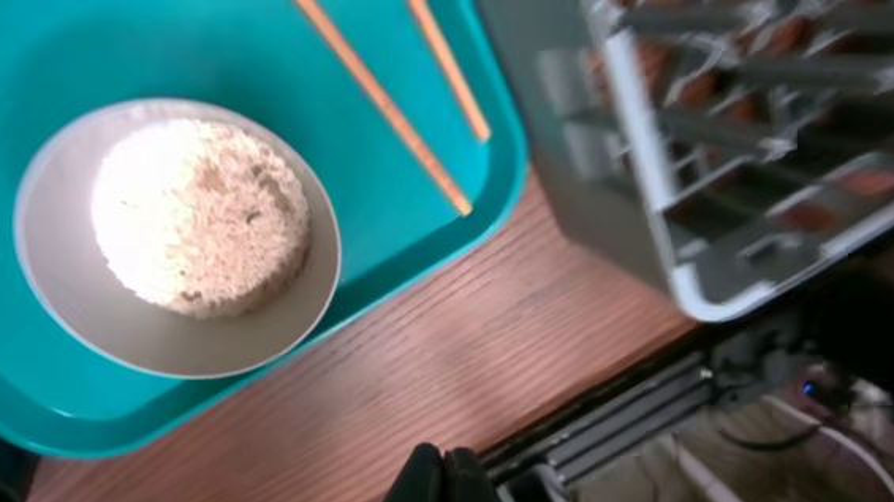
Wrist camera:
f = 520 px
| lateral and vertical end effector move to the teal tray @ (32, 64) (cm; count right and down as positive) | [-17, -6] |
| depth reading for the teal tray @ (32, 64) (cm) | 21 |
| forward distance from the gripper tips along the gripper's pointing direction to the white bowl @ (53, 284) (cm) | 11 |
| the white bowl @ (53, 284) lateral offset from the gripper axis (cm; count right as positive) | -15 |
